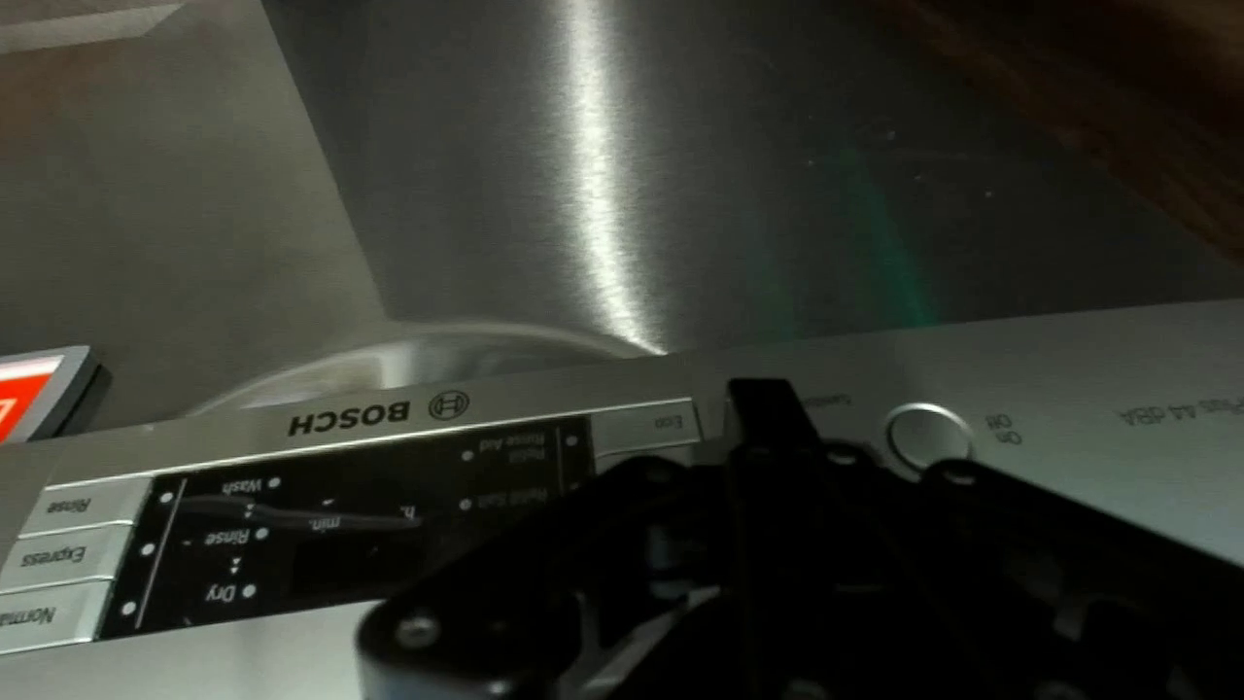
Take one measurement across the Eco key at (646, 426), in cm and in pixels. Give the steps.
Actual size ≈ 2.9 cm
Edge pixels: (592, 434), (697, 420)
Size in pixels = √((697 − 592)² + (434 − 420)²) = 106 px
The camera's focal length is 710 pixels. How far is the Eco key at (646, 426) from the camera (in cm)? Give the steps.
Depth = focal length × actual size ÷ size in pixels = 710 × 2.9 ÷ 106 = 19.4 cm
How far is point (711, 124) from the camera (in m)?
0.38
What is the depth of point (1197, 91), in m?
0.40
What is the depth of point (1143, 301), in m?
0.24
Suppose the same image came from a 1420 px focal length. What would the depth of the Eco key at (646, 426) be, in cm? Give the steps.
Depth = focal length × actual size ÷ size in pixels = 1420 × 2.9 ÷ 106 = 38.8 cm
